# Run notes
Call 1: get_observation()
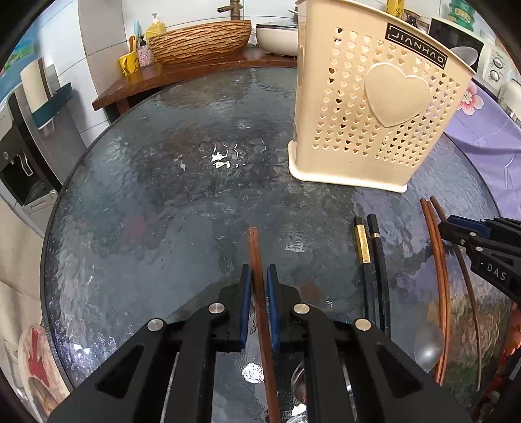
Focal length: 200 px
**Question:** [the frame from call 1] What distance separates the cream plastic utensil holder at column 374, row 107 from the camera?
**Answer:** 107 mm

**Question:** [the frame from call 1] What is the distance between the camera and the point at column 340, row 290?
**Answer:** 126 mm

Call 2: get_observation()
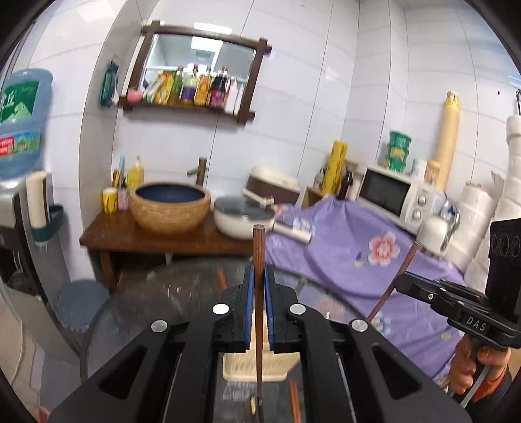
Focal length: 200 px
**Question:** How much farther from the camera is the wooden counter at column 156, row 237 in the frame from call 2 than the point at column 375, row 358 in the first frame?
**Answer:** 691 mm

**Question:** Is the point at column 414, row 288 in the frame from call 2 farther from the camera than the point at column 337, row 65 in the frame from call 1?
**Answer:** yes

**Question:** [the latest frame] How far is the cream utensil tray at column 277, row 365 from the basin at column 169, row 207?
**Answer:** 632 mm

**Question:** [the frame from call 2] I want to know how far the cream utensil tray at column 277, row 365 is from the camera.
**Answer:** 292 mm

